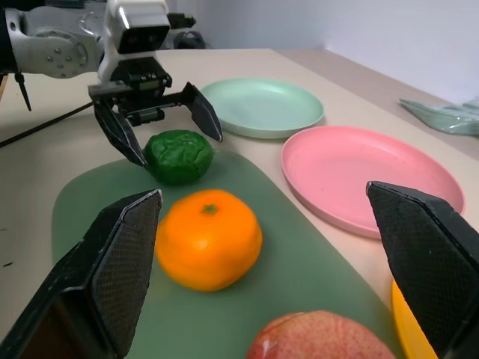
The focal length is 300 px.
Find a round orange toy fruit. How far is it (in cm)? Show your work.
Pixel: (208, 235)
Edge pixels: (171, 277), (244, 204)
Size in pixels = √((244 - 171)² + (277 - 204)²) = 103 px
Real size ≈ 7.0 cm
Depth = focal length × real size / size in pixels = 300 × 7.0 / 103 = 20.4 cm
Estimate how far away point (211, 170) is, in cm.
33.1
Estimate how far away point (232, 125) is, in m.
0.388
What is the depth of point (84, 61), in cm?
29.2
